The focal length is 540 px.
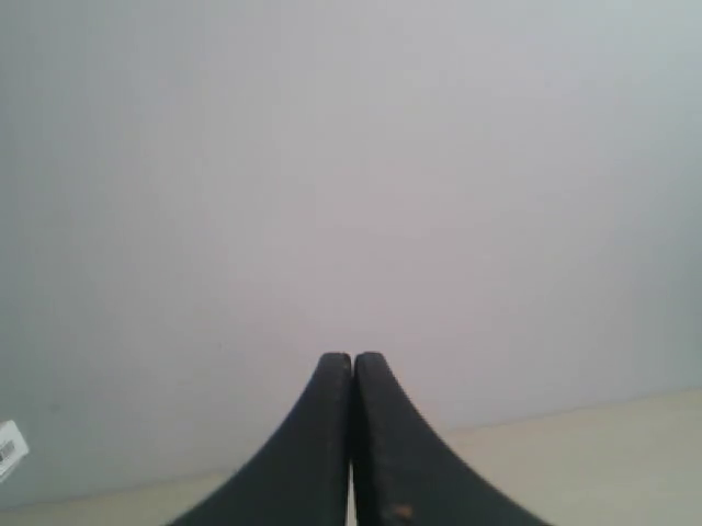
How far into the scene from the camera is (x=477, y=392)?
696 mm

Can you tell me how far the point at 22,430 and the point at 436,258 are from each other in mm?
580

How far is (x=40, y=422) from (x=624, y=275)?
767 mm

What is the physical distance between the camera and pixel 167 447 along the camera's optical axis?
2.332 feet

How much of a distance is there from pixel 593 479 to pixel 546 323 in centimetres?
19.1

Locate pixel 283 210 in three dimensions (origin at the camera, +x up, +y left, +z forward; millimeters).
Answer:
(37, 81, 660)

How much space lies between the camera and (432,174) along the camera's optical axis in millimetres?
652

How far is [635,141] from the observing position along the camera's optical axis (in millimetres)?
645

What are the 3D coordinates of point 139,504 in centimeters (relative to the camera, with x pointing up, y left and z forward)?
(-31.9, 25.3, 66.0)

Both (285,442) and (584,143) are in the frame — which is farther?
(584,143)

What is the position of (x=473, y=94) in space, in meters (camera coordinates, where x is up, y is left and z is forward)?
(0.171, -0.144, 0.632)

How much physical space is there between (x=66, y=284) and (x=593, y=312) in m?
0.658

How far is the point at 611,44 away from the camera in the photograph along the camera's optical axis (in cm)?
62.1

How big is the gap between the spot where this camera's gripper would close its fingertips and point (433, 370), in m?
0.598

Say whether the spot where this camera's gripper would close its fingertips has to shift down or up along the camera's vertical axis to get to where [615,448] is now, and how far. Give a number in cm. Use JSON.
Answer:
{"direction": "down", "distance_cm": 19.4}

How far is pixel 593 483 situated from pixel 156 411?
20.41 inches

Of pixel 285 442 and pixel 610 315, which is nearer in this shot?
pixel 285 442

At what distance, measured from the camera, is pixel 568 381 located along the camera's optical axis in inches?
27.29

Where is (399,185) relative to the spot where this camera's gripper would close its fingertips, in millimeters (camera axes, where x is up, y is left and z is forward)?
(99, -61, 535)

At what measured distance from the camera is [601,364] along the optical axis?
0.689 metres

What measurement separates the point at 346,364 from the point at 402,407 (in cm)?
2.0

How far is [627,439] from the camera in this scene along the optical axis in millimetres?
604

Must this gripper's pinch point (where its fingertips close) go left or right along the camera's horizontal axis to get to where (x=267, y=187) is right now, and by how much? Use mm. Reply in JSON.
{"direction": "left", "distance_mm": 99}

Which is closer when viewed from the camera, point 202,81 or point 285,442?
point 285,442

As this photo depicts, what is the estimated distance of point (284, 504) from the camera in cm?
6.4
